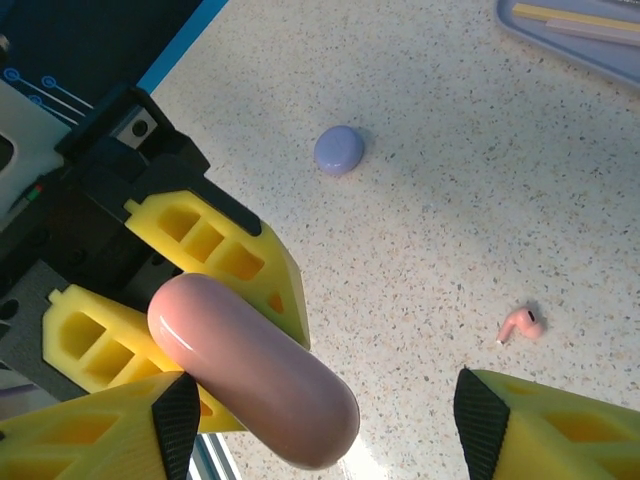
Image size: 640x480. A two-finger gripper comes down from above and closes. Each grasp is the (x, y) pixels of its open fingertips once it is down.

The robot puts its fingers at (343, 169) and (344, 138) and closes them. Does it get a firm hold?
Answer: No

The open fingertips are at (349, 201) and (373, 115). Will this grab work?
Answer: No

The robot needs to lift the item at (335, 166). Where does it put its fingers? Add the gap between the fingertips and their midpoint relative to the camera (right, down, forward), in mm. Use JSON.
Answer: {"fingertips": [[315, 179], [368, 128]], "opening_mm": 71, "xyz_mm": [20, -88, 385]}

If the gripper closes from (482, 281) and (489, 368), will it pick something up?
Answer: No

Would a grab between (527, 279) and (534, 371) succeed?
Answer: Yes

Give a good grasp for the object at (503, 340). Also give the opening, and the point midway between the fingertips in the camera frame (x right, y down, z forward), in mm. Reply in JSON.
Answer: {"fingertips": [[520, 277], [538, 372]], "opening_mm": 65, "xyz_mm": [145, 55, 271]}

